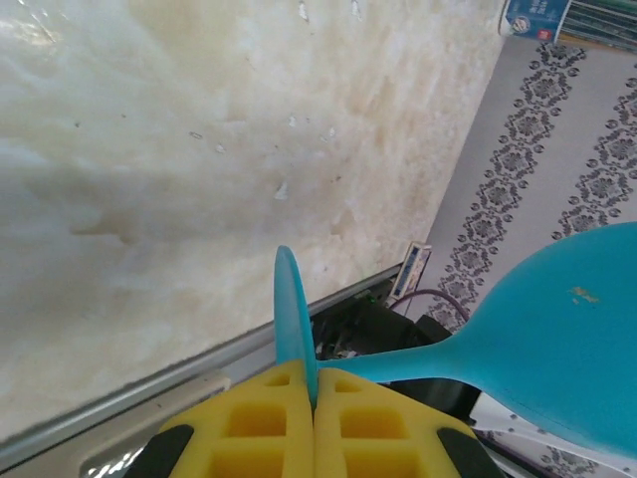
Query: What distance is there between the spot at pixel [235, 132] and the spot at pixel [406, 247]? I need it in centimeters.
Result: 41.5 cm
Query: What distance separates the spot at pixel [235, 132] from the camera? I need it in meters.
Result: 0.187 m
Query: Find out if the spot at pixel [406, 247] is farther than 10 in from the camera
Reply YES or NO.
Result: YES
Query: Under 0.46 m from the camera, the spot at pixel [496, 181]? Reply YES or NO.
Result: NO
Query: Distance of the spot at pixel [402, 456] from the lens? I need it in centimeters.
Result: 5.8 cm
